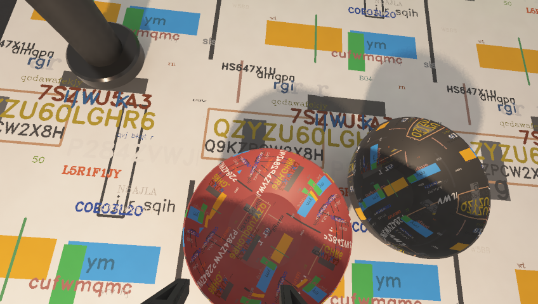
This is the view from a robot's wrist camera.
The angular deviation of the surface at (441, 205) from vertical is 34 deg.
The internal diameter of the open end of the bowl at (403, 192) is 13.9 cm.
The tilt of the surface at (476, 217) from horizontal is 80 deg.
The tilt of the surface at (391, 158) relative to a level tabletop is 47 deg.
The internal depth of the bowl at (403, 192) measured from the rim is 7.0 cm.
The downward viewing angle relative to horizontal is 73 deg.
